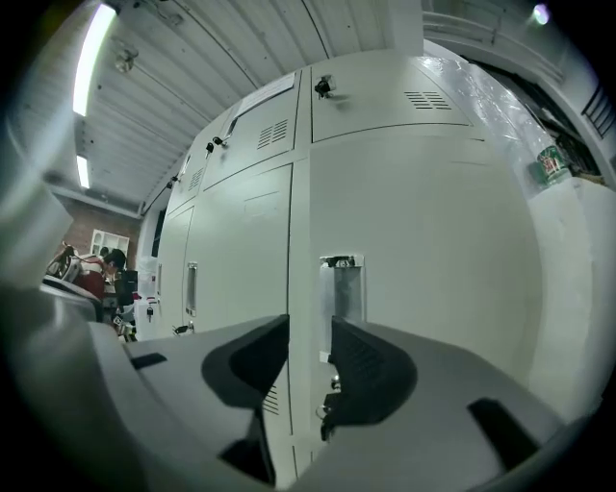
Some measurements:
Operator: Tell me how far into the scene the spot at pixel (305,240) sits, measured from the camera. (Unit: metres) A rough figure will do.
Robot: roughly 0.17 metres
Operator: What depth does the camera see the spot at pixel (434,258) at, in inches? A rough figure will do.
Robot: roughly 4 inches
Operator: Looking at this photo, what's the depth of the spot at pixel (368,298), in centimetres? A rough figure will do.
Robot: roughly 13 centimetres
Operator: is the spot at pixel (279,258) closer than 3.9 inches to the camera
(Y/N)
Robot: N
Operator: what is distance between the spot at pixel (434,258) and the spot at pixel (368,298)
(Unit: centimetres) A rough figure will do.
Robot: roughly 7 centimetres
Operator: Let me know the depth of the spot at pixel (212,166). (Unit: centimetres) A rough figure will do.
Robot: roughly 31 centimetres
